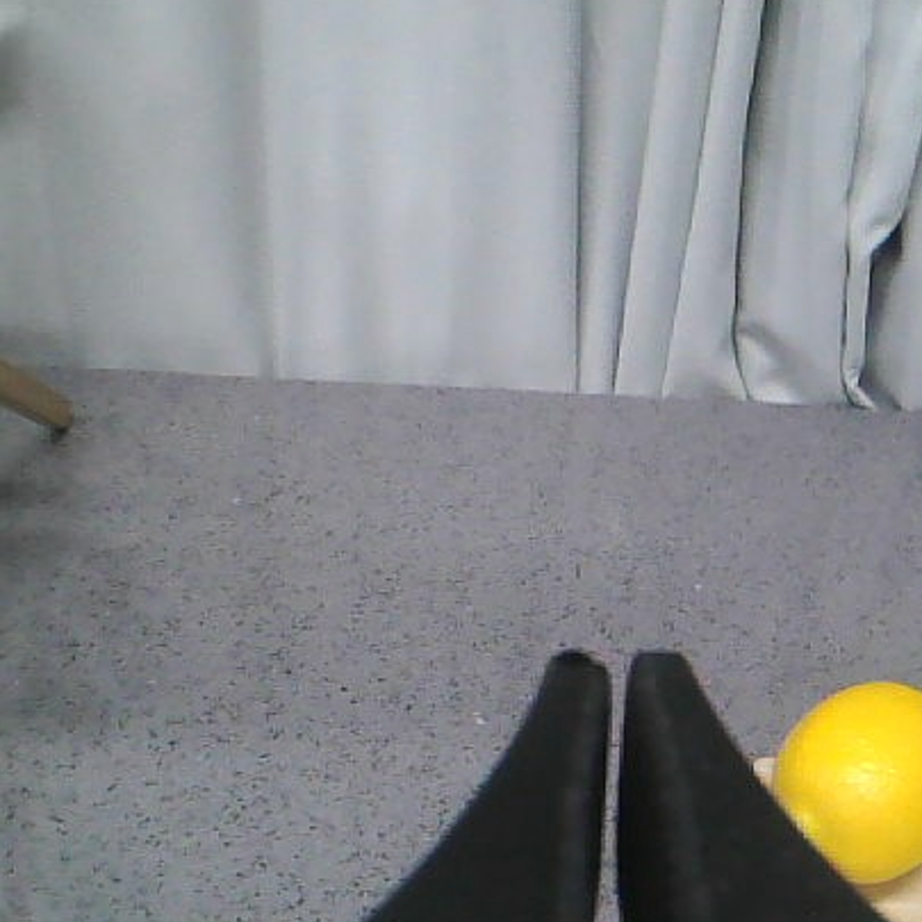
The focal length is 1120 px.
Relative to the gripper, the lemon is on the right.
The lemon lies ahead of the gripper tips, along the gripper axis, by 0.24 metres.
